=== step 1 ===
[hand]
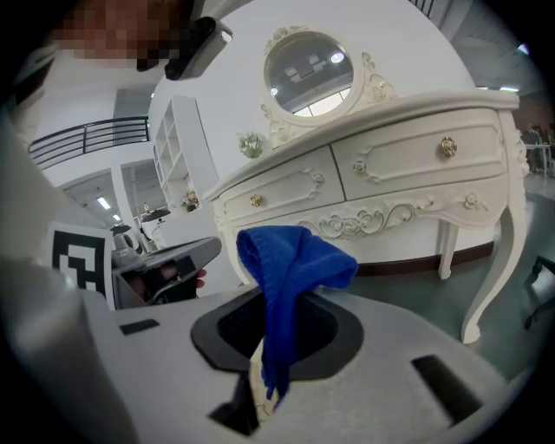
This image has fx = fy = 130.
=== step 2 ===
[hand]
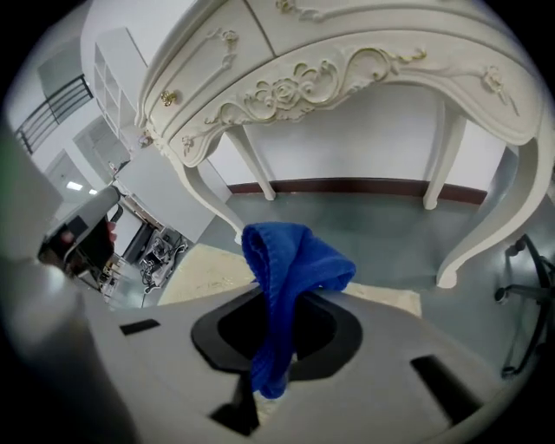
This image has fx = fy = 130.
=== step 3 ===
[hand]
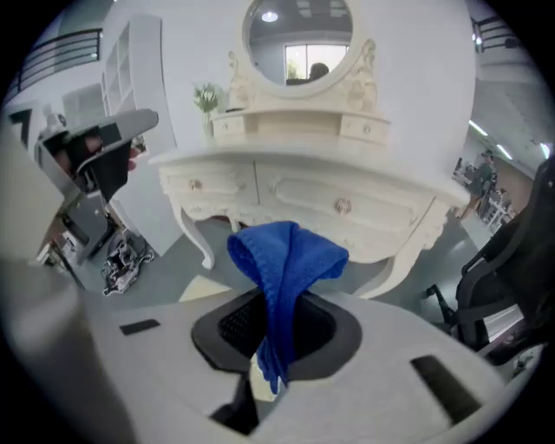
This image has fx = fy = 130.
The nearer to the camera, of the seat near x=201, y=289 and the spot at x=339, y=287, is the seat near x=201, y=289.
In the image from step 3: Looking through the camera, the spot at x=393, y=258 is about 0.308 m away.
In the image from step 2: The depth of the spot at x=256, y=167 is 0.722 m.
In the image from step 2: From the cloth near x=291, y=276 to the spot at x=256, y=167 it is 0.731 m.
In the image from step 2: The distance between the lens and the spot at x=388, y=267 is 0.415 m.
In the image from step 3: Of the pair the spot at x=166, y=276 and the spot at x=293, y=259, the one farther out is the spot at x=166, y=276.
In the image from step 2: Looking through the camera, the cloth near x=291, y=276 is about 0.087 m away.
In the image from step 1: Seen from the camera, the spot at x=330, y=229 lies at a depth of 0.285 m.
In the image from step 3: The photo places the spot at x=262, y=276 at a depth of 0.087 m.
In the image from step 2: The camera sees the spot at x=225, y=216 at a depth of 0.582 m.
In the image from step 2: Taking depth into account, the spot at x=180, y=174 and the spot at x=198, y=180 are 0.070 m apart.
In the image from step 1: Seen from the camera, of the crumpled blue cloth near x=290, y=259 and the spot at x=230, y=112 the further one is the spot at x=230, y=112.
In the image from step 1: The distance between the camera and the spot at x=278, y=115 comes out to 0.600 m.
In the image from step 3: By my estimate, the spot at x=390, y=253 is 0.270 m from the camera.
